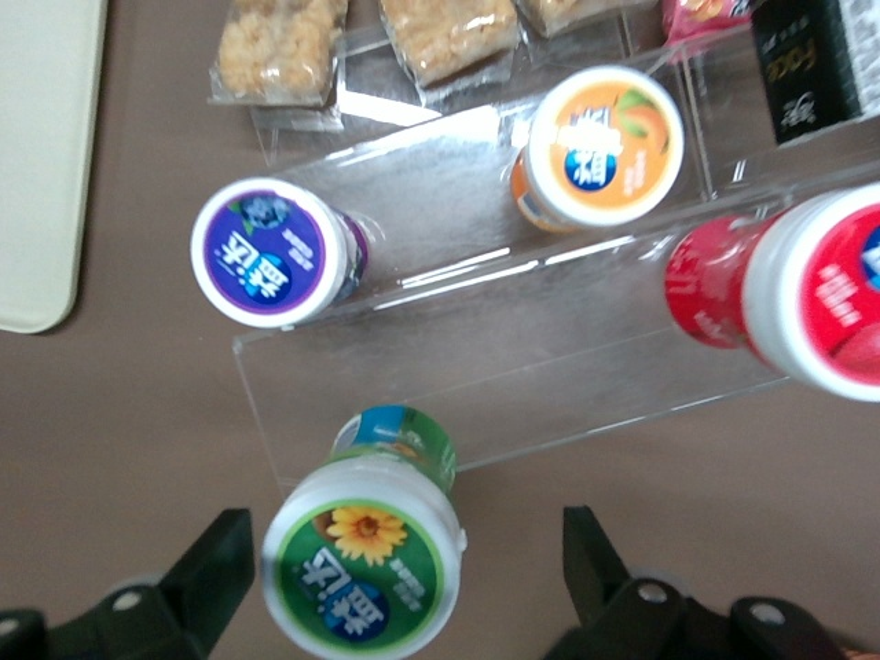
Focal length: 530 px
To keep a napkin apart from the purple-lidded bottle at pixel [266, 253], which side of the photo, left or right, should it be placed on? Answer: right
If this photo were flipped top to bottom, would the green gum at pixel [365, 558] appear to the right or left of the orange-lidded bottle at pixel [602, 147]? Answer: left
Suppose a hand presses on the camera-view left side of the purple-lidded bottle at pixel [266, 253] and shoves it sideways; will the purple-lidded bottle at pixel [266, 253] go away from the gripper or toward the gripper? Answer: toward the gripper
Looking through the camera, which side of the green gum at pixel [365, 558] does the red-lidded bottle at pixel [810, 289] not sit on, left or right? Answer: left
